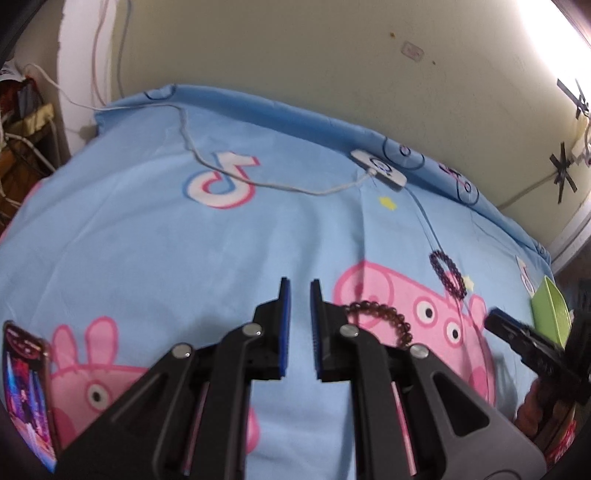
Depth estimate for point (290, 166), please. Somewhere near 277 millimeters.
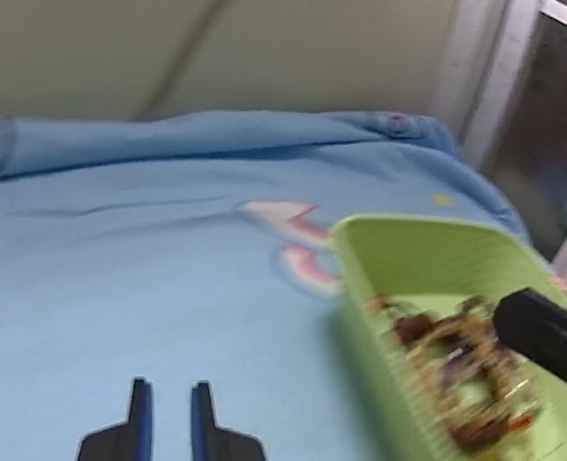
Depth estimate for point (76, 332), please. Somewhere near 214 millimeters.
